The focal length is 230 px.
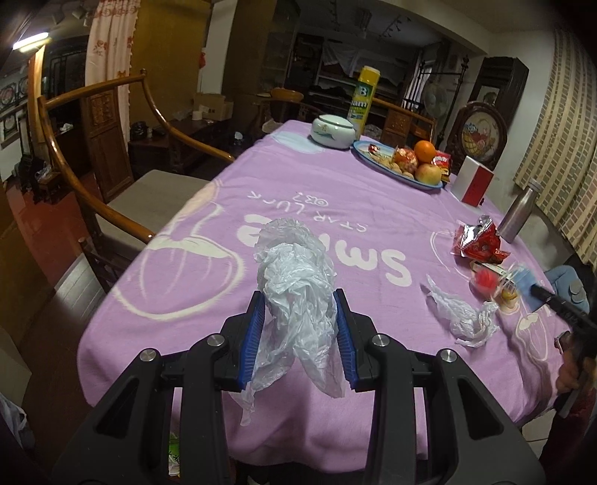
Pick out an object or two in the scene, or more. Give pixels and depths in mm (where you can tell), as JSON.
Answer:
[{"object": "purple tablecloth", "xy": [336, 194], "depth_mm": 375}, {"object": "red-and-white box", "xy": [474, 183], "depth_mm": 501}, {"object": "crumpled clear plastic bag", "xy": [295, 269]}, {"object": "yellow can", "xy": [363, 101], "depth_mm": 562}, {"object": "steel bottle", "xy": [519, 211]}, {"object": "red snack wrapper", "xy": [480, 243], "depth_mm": 283}]

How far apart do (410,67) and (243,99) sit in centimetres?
343.7

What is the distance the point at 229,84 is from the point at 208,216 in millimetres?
2259

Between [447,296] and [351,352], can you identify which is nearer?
[351,352]

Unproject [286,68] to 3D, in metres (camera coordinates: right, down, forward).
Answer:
(-0.185, -2.444, 2.624)

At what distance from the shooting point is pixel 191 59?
1436 millimetres

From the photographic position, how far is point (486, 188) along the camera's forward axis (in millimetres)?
505

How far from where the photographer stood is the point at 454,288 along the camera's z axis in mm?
258

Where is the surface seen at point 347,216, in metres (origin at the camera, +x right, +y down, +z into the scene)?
(0.070, -0.033, 0.329)

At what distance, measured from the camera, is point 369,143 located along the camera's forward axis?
0.67 meters

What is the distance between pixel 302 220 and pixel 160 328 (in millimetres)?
211

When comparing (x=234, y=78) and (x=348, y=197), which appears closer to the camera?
(x=348, y=197)

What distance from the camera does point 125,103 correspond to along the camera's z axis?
0.98 meters

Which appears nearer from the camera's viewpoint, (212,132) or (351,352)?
(351,352)

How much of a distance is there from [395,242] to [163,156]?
1.41 metres

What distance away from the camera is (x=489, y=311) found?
185 millimetres

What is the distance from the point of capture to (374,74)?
50.6 cm

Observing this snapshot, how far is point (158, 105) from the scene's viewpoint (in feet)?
4.41
